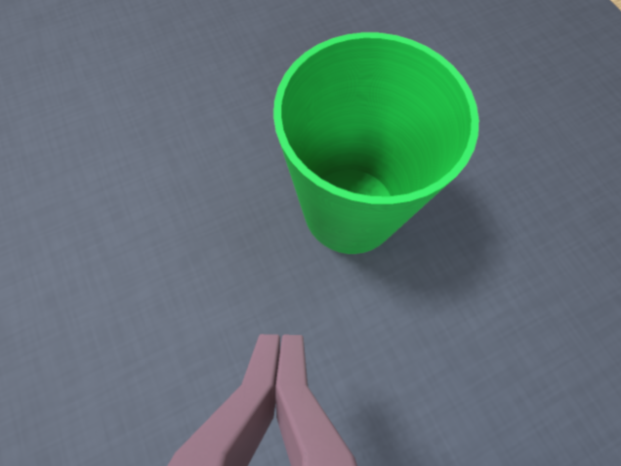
Estimate the distance from the camera to the cup at [371, 135]. I need it in inches. Return JSON.
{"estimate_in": 9.6}
What's the distance from my viewpoint to the surface at [76, 293] (inches)? Return JSON.
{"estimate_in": 9.7}
The surface at [513, 126] is it farther from camera than the surface at [315, 198]? Return JSON.
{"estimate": true}
Depth order question: does the surface at [478, 209] come after the surface at [376, 390] going away from the camera? Return JSON.
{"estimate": true}
Give me the range from the camera to the surface at [166, 296]. I need it in inches. Return JSON.
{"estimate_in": 9.8}
